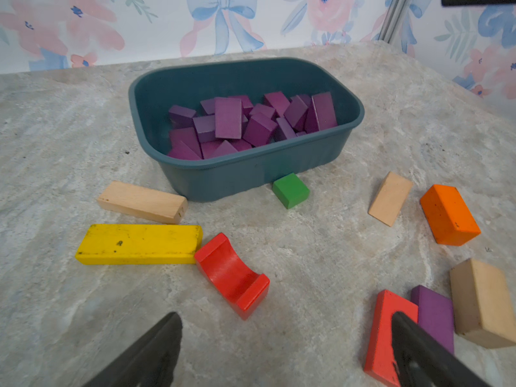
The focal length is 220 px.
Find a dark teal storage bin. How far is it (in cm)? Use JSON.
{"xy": [206, 180], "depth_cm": 19.3}
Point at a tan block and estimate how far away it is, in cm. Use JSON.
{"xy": [486, 323], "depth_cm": 16.6}
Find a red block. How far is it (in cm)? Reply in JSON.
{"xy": [243, 286], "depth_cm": 17.1}
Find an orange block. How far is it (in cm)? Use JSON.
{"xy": [451, 222], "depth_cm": 22.2}
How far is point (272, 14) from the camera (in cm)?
47.8
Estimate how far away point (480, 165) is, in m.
0.335
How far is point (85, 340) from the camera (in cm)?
15.1
